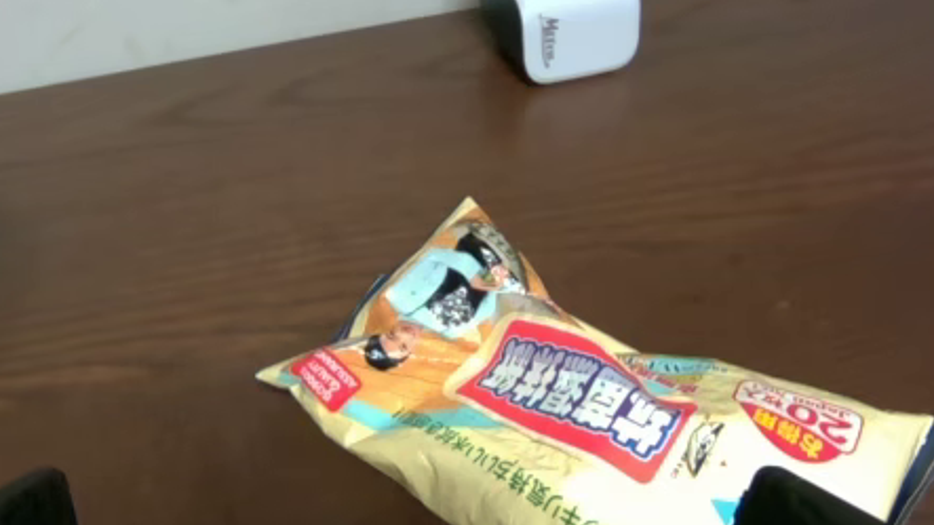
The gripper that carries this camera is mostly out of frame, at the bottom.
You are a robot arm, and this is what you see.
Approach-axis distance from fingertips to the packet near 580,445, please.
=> 10.0 cm
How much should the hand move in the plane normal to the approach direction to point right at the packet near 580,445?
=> right by 6.0 cm, down by 7.5 cm
